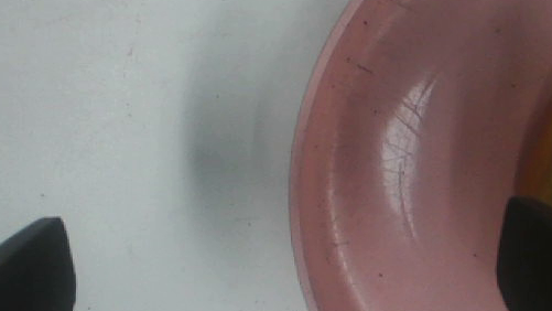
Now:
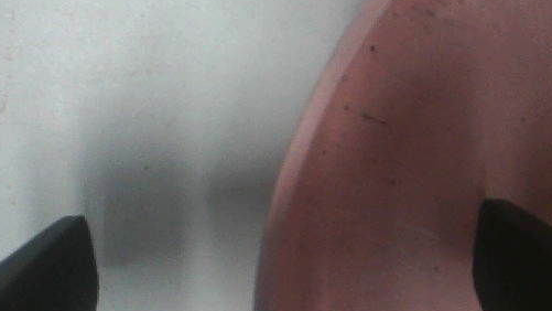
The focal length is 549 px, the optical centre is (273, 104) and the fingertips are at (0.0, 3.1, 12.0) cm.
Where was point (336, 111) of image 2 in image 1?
[341, 61]
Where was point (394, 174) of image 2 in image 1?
[377, 106]
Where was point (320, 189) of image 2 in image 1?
[329, 112]
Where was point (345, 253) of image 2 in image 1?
[343, 157]
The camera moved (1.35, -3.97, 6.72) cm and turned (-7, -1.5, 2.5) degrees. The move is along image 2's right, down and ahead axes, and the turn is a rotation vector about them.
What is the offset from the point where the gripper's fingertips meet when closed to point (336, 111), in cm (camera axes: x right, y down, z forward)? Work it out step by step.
Match in image 1: (341, 61)
Lens distortion: small
With the camera's turn undone = (341, 61) rotated by (7, 1.5, -2.5) degrees = (354, -11)
Disparity in y = -11 - 111 = -122 px
Pixels from centre = -11 - 104 = -115 px
Depth = (focal length · move down - pixels from centre · move ahead) / disparity = (549 · (-3.97) - (-115) · 6.72) / (-122) = (-2179.53 - (-772.8)) / (-122) = -1406.73 / (-122) = 11.5 cm
Right of the camera = (x - centre x) · depth / focal length = (336 - 273) · 11.5 / 549 = 1.3 cm
Down from the camera = (y - centre y) · depth / focal length = (111 - 104) · 11.5 / 549 = 0.1 cm
From the fingertips = (right, down, depth) - fingertips = (1.3, 0.1, 11.5) - (0.0, 3.1, 12.0) = (1.3, -3.0, -0.5) cm
Would the fingertips close on that exact spot? no
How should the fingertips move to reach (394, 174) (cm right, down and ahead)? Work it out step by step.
Match in image 1: (377, 106)
Lens distortion: small
With the camera's turn undone = (377, 106) rotated by (7, 1.5, -2.5) degrees = (391, 34)
Disparity in y = 34 - 174 = -140 px
Pixels from centre = 34 - 104 = -70 px
Depth = (focal length · move down - pixels from centre · move ahead) / disparity = (549 · (-3.97) - (-70) · 6.72) / (-140) = (-2179.53 - (-470.4)) / (-140) = -1709.13 / (-140) = 12.2 cm
Right of the camera = (x - centre x) · depth / focal length = (394 - 273) · 12.2 / 549 = 2.7 cm
Down from the camera = (y - centre y) · depth / focal length = (174 - 104) · 12.2 / 549 = 1.6 cm
From the fingertips = (right, down, depth) - fingertips = (2.7, 1.6, 12.2) - (0.0, 3.1, 12.0) = (2.7, -1.5, 0.2) cm
Would the fingertips close on that exact spot? maybe
